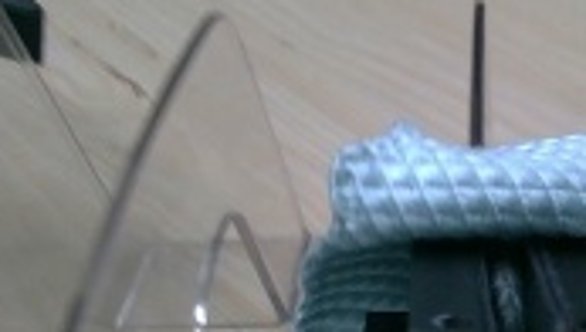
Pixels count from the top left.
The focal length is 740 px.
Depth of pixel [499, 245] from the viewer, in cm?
9.2cm from the camera.
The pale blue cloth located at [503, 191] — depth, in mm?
Around 89mm.
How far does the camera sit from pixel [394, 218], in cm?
Maybe 9.1cm.
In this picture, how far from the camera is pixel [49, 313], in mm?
Depth: 328mm.
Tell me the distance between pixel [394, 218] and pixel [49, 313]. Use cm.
Estimated: 26.9cm.
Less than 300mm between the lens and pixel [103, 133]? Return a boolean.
False
